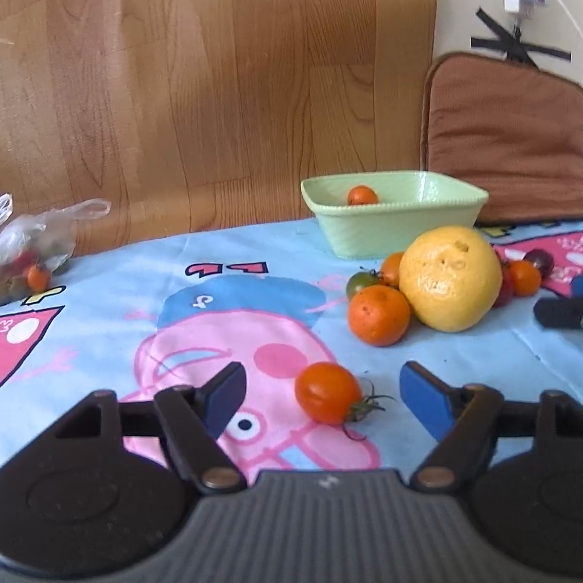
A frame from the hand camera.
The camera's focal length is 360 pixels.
Question: If you ran np.flipud on the photo, which side would the light blue cartoon-print cloth at [139, 320] appear on, right or left?
Answer: left

Question: To move the light blue cartoon-print cloth at [139, 320] away from the middle of the image, do I slide it left or right?
Answer: left

